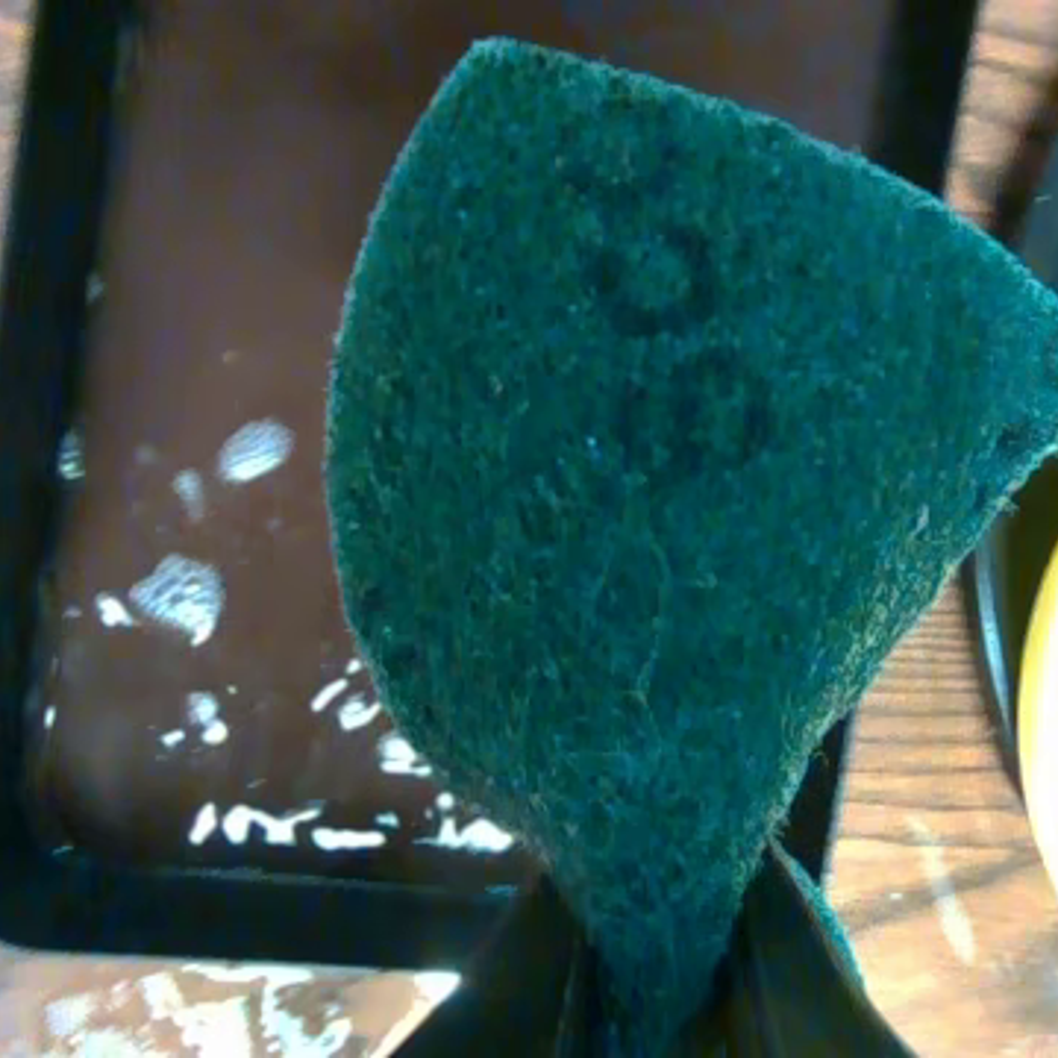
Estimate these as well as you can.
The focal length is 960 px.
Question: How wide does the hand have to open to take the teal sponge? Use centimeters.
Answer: 5.1cm

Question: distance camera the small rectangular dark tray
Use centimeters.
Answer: 20.3cm

